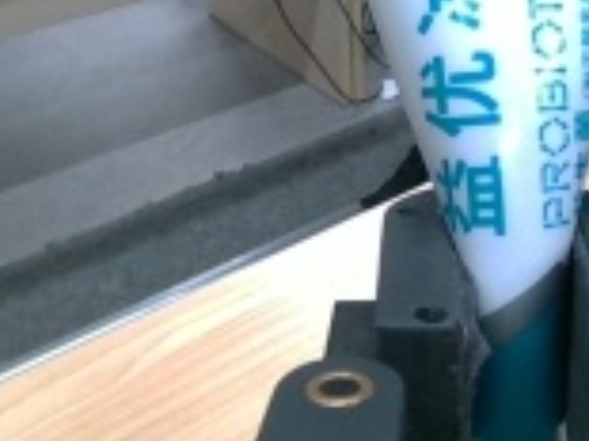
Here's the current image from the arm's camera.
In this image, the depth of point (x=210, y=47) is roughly 76 in.
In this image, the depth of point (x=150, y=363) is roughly 14 in.
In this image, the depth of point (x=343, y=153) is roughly 62 in.
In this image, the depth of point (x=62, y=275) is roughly 53 in.
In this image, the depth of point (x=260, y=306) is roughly 15 in.
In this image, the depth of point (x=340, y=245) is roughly 16 in.
